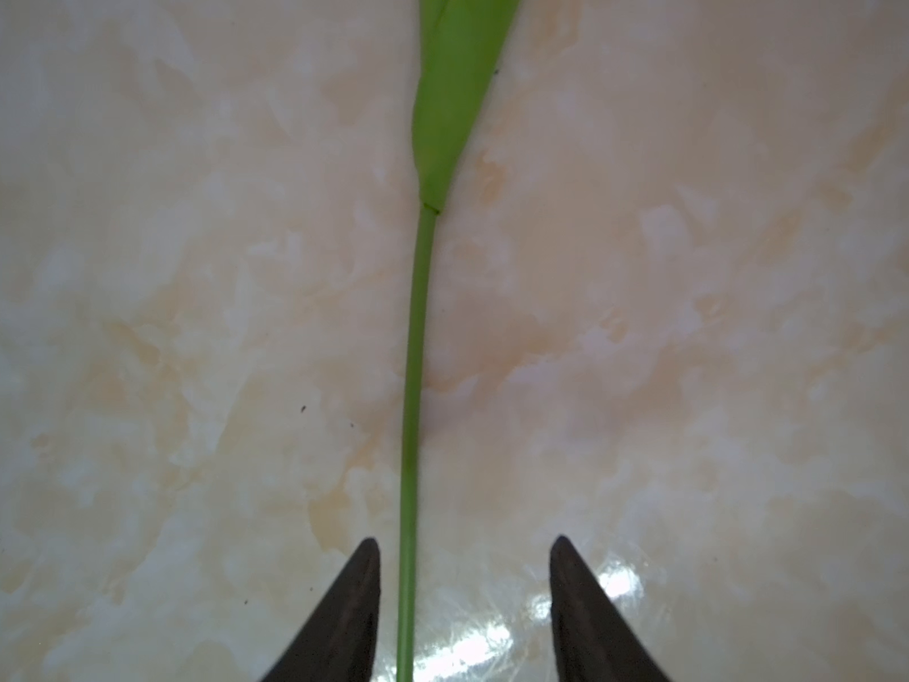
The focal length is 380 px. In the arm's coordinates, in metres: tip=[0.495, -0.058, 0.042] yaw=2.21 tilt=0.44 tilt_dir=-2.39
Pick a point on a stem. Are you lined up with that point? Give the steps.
Stem: pixel (426, 228)
Spot straight below the gripper: (463, 507)
Gap right in the image ≈ -0.010 m
Gap up in the image ≈ 0.082 m
Image right, in the arm's axes = (cos(yaw), sin(yaw)) = (cos(2.21), sin(2.21)) = (-0.597, 0.803)
Image up, in the arm's axes = (-sin(yaw), cos(yaw)) = (-0.803, -0.597)
Move = gap right × image right + gap up × image up = -0.010 × (-0.597, 0.803) + 0.082 × (-0.803, -0.597) = (-0.060, -0.057) m
Target = tip + move = (0.495, -0.058) + (-0.060, -0.057) = (0.435, -0.115) m
Distance to move = √((-0.060)² + (-0.057)²) = 0.083 m
Lined up (within 0.02 m)? 0.083 ≥ 0.02, so no
